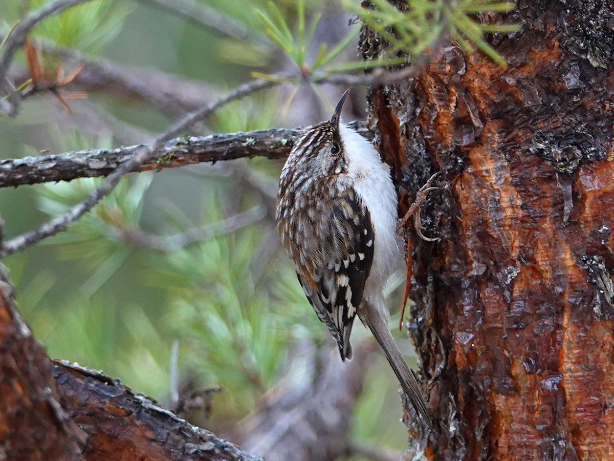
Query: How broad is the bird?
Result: I'd put it at 4.0 cm.
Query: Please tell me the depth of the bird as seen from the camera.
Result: Maybe 35.0 cm.
